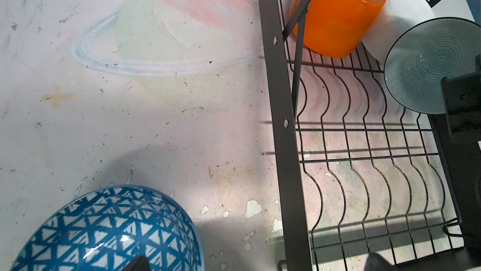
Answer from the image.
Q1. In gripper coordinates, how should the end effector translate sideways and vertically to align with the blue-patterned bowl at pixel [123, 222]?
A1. Aligning the claw with the blue-patterned bowl at pixel [123, 222] in the tool frame takes 11.2 cm left and 5.9 cm down.

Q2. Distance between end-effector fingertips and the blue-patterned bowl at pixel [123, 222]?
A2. About 14.5 cm from the blue-patterned bowl at pixel [123, 222].

